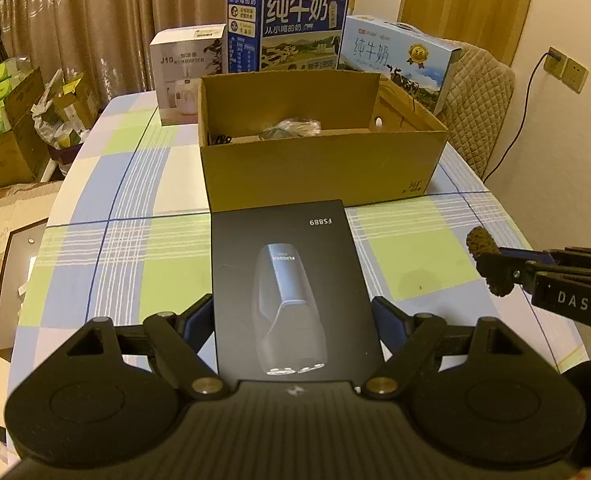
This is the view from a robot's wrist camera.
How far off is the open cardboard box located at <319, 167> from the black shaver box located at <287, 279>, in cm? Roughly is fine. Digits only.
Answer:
23
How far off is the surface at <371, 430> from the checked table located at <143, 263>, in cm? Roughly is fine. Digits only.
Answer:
36
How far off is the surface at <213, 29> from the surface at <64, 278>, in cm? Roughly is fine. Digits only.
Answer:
48
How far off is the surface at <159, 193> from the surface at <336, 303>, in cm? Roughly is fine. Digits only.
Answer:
37
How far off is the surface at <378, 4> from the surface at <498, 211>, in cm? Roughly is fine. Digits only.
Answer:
71
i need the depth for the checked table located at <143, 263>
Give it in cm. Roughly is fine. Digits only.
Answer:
34
